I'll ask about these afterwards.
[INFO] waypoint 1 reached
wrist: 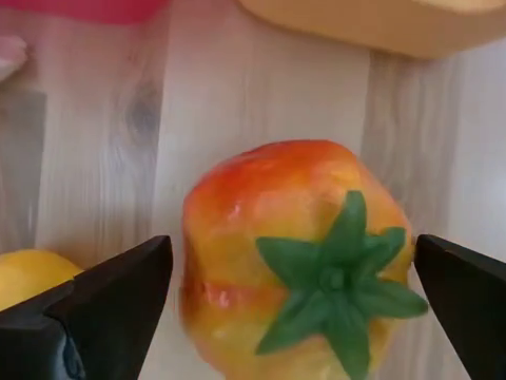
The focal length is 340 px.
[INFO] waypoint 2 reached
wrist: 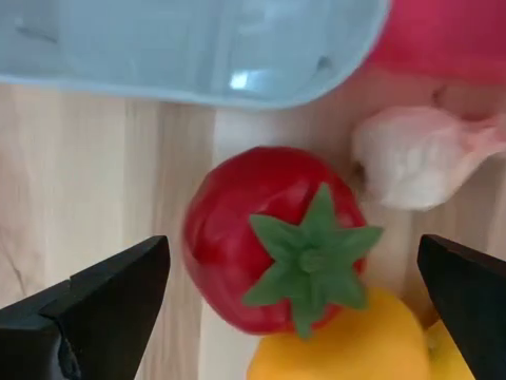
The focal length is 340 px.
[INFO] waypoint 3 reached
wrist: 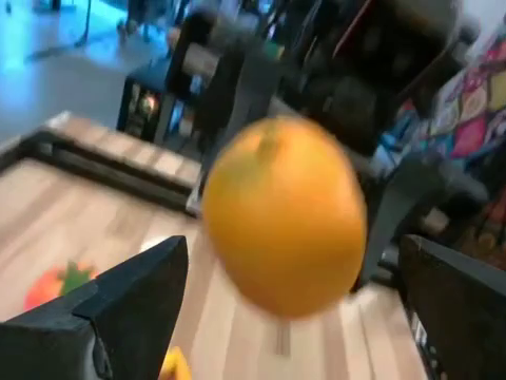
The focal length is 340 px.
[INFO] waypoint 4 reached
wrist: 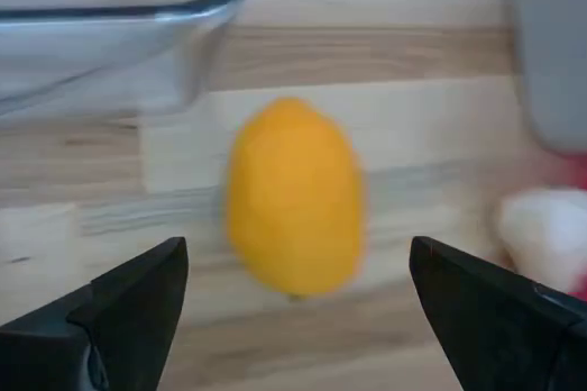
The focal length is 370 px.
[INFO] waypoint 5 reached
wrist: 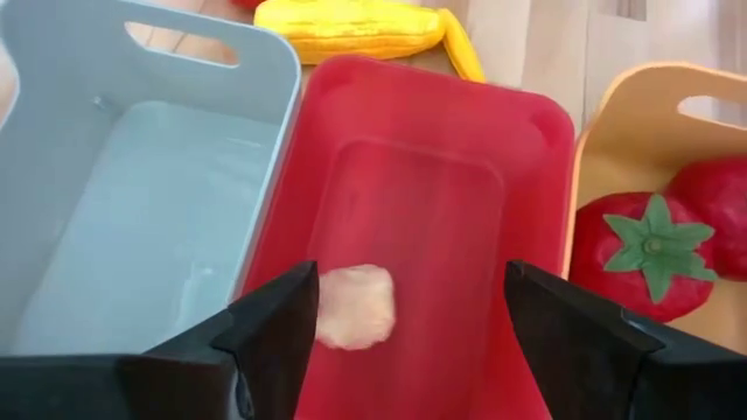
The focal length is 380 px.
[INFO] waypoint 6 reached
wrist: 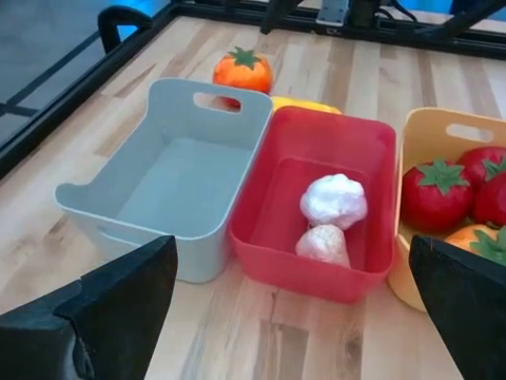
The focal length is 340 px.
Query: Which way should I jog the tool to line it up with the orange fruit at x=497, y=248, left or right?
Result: right
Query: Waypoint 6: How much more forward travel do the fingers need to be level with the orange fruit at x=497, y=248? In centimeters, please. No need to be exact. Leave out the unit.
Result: 13
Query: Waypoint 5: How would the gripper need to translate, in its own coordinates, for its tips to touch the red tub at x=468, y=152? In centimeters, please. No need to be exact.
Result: right 4, up 1, forward 13
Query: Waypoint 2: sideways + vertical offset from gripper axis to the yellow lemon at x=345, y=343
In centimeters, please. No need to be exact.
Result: right 2, down 4
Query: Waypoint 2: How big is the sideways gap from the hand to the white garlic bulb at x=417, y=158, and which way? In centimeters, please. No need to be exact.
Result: right 4
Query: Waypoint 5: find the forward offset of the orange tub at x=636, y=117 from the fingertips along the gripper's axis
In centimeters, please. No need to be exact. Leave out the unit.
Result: 11
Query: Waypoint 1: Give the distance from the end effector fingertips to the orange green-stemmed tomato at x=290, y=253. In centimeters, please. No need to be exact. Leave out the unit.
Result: 2
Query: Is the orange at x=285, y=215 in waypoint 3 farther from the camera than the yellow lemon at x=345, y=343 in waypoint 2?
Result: no
